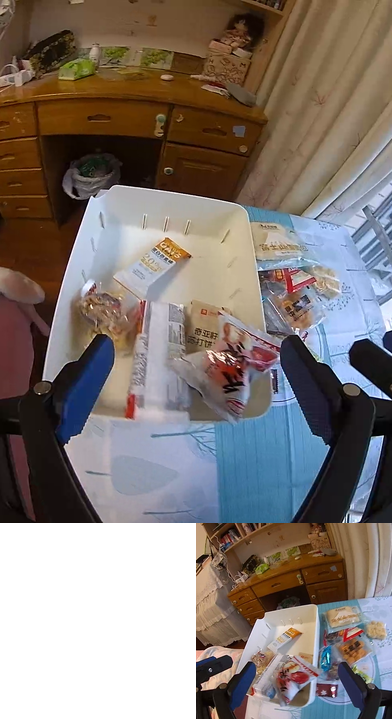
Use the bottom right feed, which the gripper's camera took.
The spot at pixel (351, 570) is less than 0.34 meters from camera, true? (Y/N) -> N
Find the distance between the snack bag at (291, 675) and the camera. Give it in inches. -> Its depth is about 8.1 inches.
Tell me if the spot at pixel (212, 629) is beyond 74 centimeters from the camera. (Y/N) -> Y
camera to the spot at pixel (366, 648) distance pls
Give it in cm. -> Maybe 25.8 centimeters.
